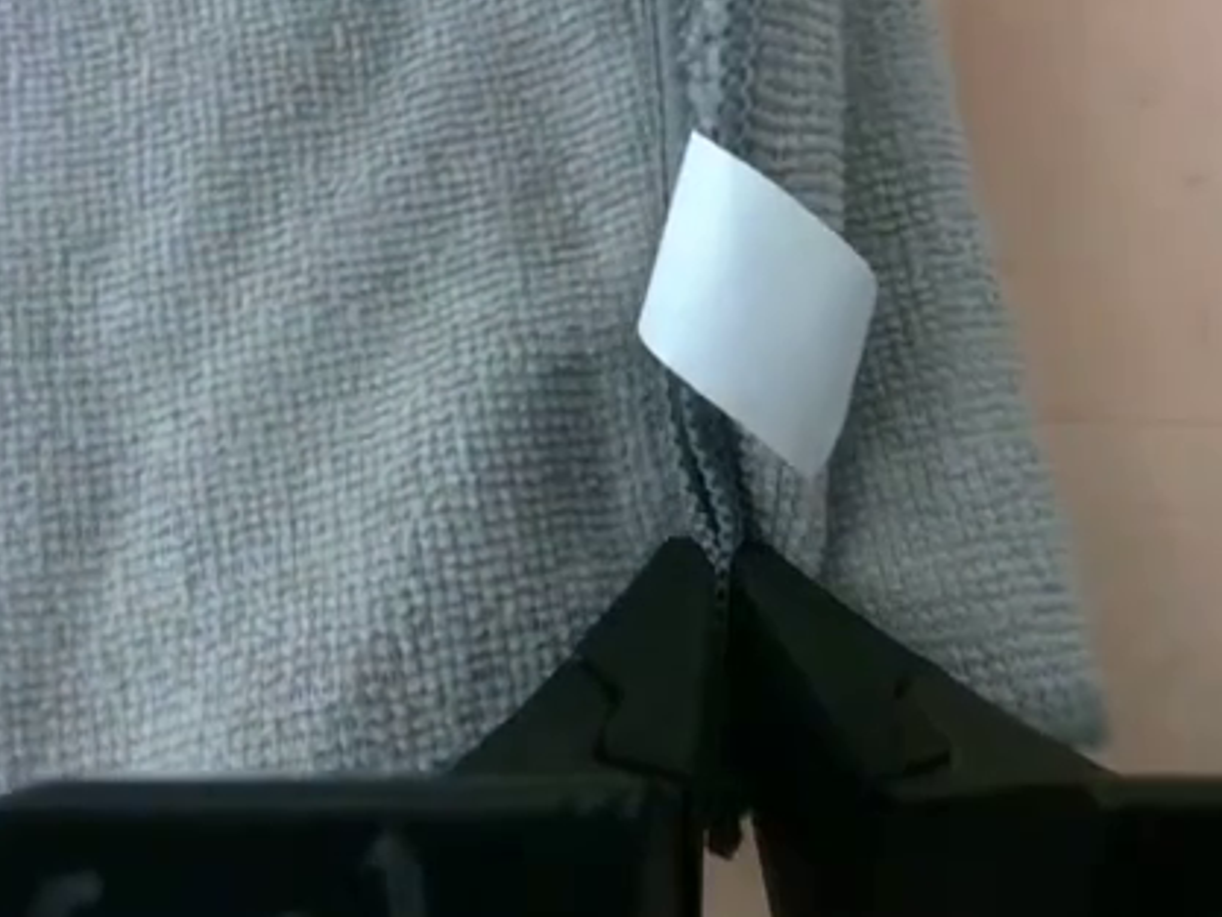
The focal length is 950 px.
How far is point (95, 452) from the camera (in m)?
0.11
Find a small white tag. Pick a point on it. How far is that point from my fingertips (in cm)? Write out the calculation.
Where the fingertips would meet: pixel (717, 583), depth: about 11.0 cm
Small white tag: pixel (760, 288), depth: about 9.9 cm
Forward = object depth - fingertip depth = 9.9 - 11.0 = -1.1 cm
Right of the fingertips: about 0.4 cm
Down from the fingertips: about -3.2 cm
Straight-line distance = sqrt(forward^2 + right^2 + down^2) = sqrt((-1.1)^2 + 0.4^2 + (-3.2)^2) = 3.4 cm
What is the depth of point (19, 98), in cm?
12.4
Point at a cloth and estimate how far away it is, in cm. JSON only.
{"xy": [200, 452], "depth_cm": 11.3}
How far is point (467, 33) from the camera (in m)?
0.12
